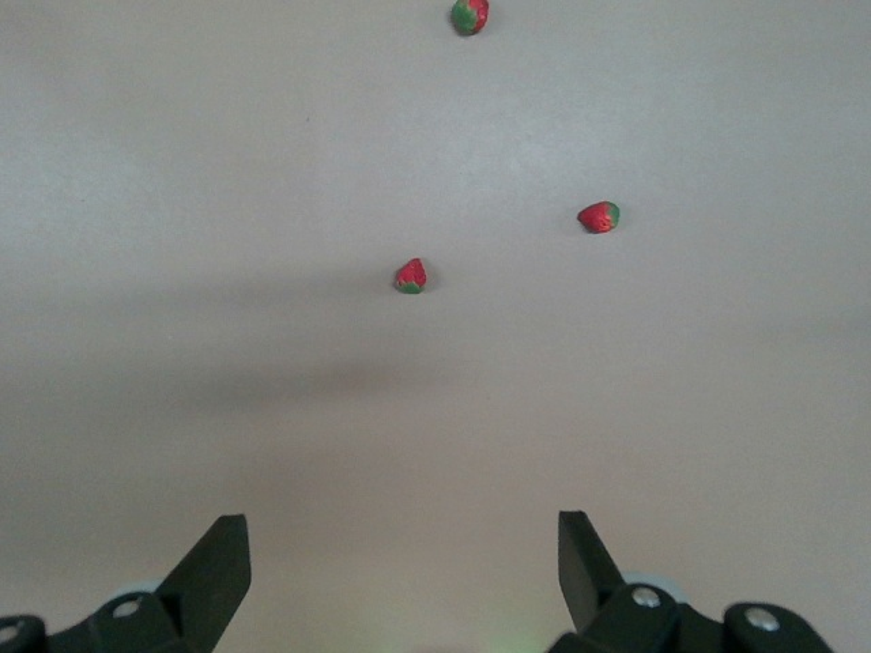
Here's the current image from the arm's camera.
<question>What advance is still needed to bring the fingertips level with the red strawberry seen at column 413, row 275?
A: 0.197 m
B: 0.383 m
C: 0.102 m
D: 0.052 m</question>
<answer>B</answer>
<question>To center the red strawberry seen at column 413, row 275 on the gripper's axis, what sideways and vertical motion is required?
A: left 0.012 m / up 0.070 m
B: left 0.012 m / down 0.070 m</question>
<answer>A</answer>
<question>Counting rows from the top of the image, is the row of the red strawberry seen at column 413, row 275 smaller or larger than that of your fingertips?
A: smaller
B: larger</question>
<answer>A</answer>
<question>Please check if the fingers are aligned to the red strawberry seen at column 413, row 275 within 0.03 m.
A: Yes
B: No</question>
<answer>B</answer>
